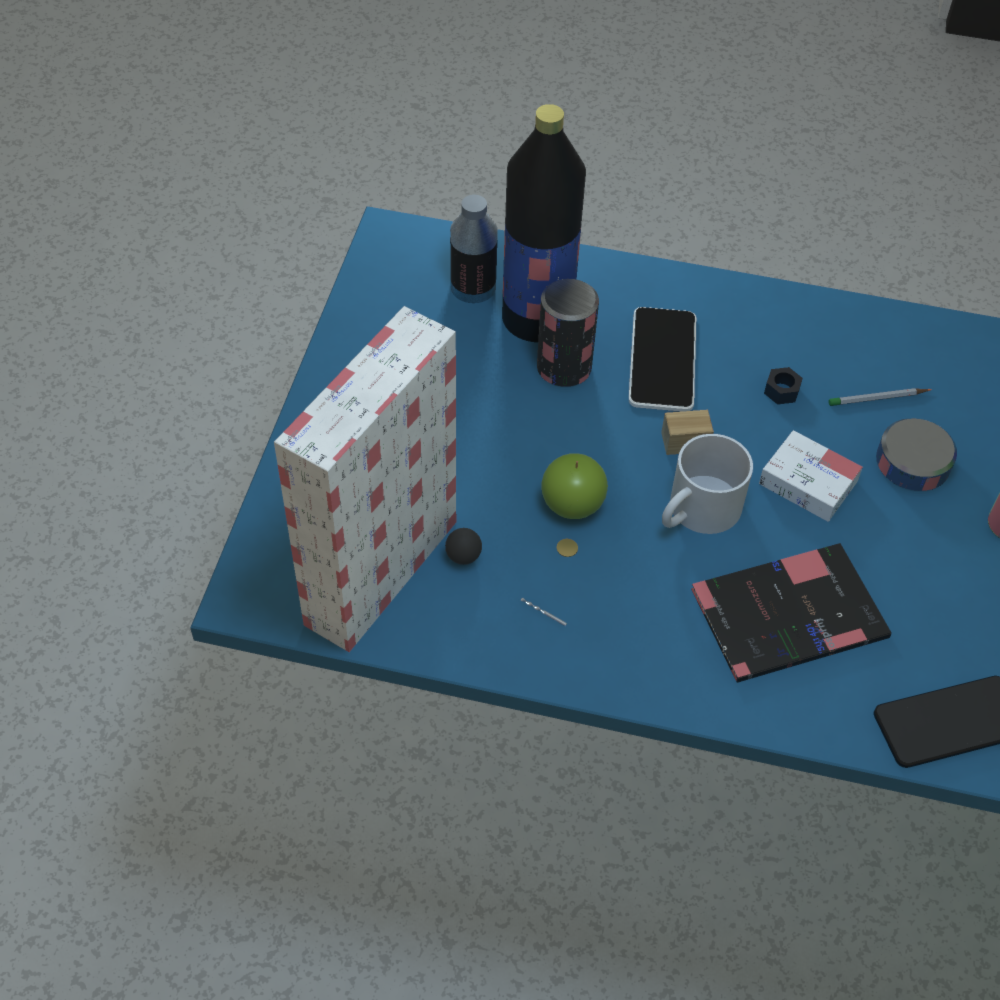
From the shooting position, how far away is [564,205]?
5.283ft

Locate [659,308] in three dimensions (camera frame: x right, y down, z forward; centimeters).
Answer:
(19.8, -23.7, 180.9)

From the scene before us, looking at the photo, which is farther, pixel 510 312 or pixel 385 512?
pixel 510 312

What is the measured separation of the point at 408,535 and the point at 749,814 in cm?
99.4

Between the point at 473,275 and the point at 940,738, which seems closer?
the point at 940,738

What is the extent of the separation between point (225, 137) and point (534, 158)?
1.759m

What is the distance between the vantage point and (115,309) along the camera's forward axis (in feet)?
9.375

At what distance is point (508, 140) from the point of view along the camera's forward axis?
3.182 m

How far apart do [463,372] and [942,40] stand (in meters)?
2.202

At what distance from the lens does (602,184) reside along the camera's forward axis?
122.23 inches

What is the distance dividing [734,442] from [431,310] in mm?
437

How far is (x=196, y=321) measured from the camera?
2.843m

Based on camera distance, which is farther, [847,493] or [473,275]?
[473,275]

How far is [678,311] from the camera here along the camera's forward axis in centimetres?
180.6

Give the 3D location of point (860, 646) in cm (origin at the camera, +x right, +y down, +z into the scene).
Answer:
(37.9, 15.4, 153.4)

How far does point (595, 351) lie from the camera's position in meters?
1.775

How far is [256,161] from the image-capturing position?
3123 mm
